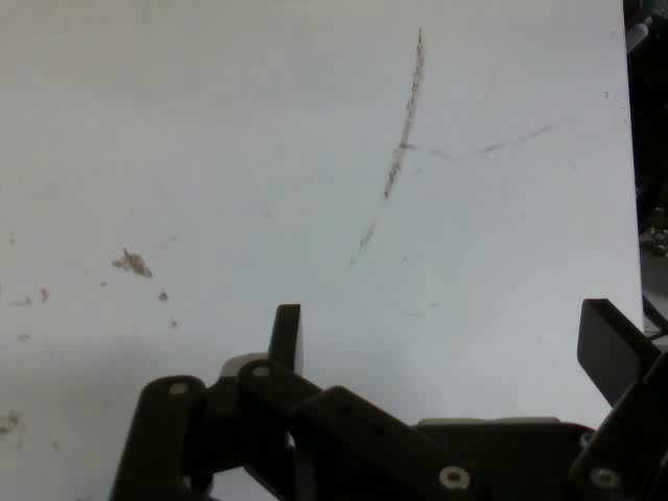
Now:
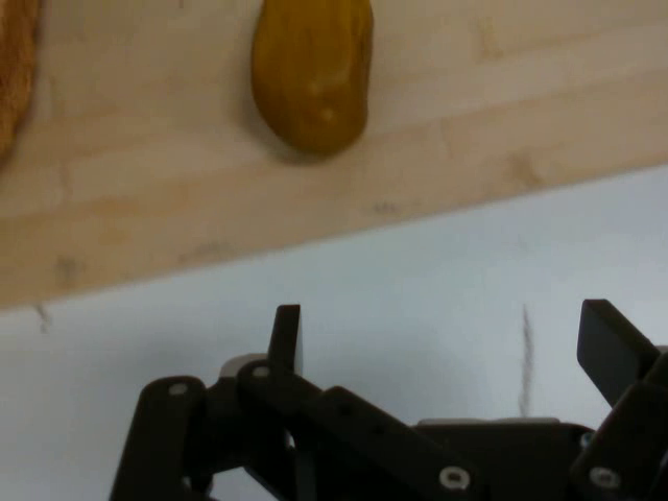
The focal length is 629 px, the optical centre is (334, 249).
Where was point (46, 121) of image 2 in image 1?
out of view
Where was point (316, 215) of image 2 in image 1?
out of view
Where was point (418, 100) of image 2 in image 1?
out of view
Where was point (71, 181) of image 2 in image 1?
out of view
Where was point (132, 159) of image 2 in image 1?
out of view
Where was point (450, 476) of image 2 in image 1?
on the gripper
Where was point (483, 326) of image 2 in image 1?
[388, 28]
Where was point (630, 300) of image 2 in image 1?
[509, 16]
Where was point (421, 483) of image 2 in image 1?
on the gripper
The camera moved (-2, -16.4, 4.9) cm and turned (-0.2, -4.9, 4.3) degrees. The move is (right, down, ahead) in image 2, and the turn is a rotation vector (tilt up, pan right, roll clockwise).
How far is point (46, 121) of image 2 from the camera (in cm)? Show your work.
Same point in image 1: out of view, so can't triangulate
Depth by eye ≈ 34.0 cm
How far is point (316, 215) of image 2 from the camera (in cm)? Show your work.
Same point in image 1: out of view, so can't triangulate
Depth by eye ≈ 31.8 cm
